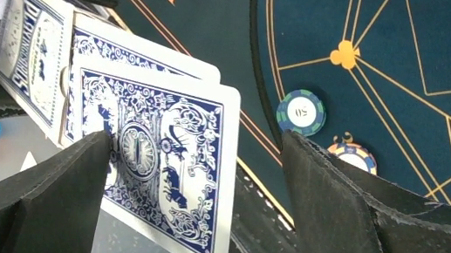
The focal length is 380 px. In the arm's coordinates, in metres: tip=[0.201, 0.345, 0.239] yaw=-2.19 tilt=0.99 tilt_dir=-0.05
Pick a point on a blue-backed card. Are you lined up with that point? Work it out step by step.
Blue-backed card: at (167, 113)
Going straight down, the gripper lands at: (191, 159)
Gap right in the image ≈ 0.008 m (as if seen from straight overhead; perspective puts the point's pixel left of the landing spot)
Gap up in the image ≈ 0.019 m
Image right, in the arm's axes = (cos(yaw), sin(yaw)) = (cos(-2.19), sin(-2.19)) = (-0.580, -0.814)
Image up, in the arm's axes = (-sin(yaw), cos(yaw)) = (0.814, -0.580)
Move = gap right × image right + gap up × image up = 0.008 × (-0.580, -0.814) + 0.019 × (0.814, -0.580) = (0.011, -0.018) m
Target = tip + move = (0.201, 0.345) + (0.011, -0.018) = (0.212, 0.327) m
Length of the move = √(0.011² + (-0.018)²) = 0.021 m
Lined up (within 0.02 m)? 0.021 ≥ 0.02, so no
